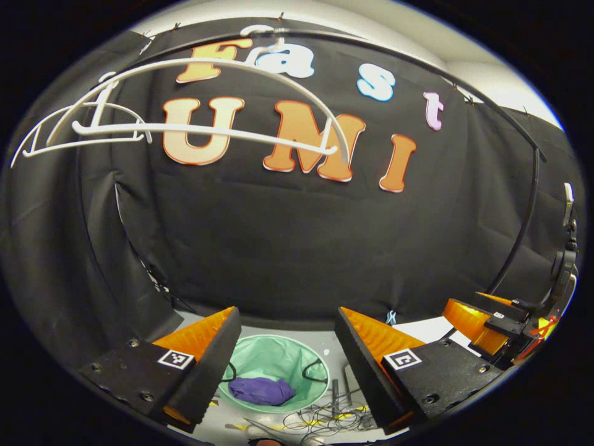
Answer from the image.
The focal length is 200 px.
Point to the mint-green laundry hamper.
column 271, row 360
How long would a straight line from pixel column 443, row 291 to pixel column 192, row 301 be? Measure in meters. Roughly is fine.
1.55 metres
